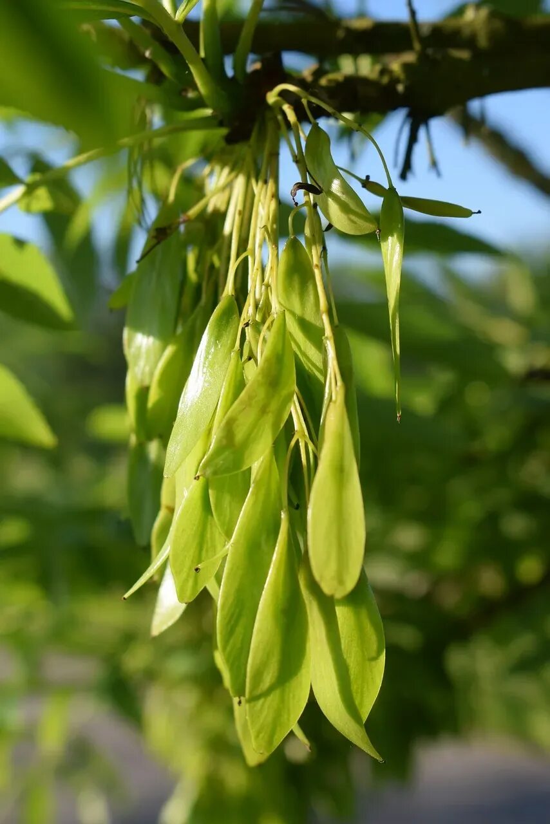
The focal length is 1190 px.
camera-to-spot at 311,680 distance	189 millimetres
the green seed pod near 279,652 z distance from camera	184 millimetres
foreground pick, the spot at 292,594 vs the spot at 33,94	the spot at 33,94
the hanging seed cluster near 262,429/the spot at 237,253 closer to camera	the hanging seed cluster near 262,429
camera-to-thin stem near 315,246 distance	202 millimetres
